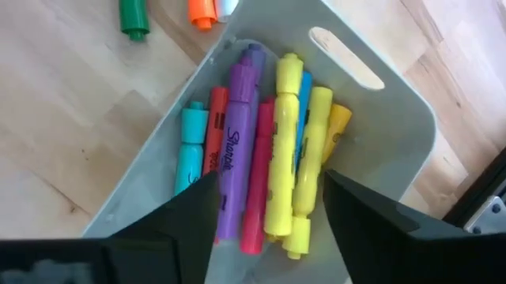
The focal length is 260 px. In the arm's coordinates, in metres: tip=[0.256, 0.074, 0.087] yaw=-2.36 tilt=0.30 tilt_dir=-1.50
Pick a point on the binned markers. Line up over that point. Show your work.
Binned markers: pixel (273, 158)
Spot straight below the gripper: (247, 152)
Offset right in the picture ≈ 0.018 m
Offset up in the picture ≈ -0.004 m
Picture right, in the arm's axes = (cos(yaw), sin(yaw)) = (cos(-2.36), sin(-2.36)) = (-0.710, -0.704)
Picture up, in the arm's axes = (-sin(yaw), cos(yaw)) = (0.704, -0.710)
Move = offset right × picture right + offset up × picture up = 0.018 × (-0.710, -0.704) + (-0.004) × (0.704, -0.710) = (-0.016, -0.010) m
Target = tip + move = (0.256, 0.074) + (-0.016, -0.010) = (0.240, 0.064) m
Distance to move = √((-0.016)² + (-0.010)²) = 0.019 m
Already lined up (within 0.02 m)? 0.019 < 0.02, so yes
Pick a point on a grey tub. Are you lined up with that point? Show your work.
Grey tub: pixel (395, 134)
Spot straight below the gripper: (247, 152)
Offset right in the picture ≈ 0.091 m
Offset up in the picture ≈ 0.015 m
Picture right, in the arm's axes = (cos(yaw), sin(yaw)) = (cos(-2.36), sin(-2.36)) = (-0.710, -0.704)
Picture up, in the arm's axes = (-sin(yaw), cos(yaw)) = (0.704, -0.710)
Move = offset right × picture right + offset up × picture up = 0.091 × (-0.710, -0.704) + 0.015 × (0.704, -0.710) = (-0.054, -0.075) m
Target = tip + move = (0.256, 0.074) + (-0.054, -0.075) = (0.202, -0.001) m
Distance to move = √((-0.054)² + (-0.075)²) = 0.092 m
Lined up (within 0.02 m)? 0.092 ≥ 0.02, so no
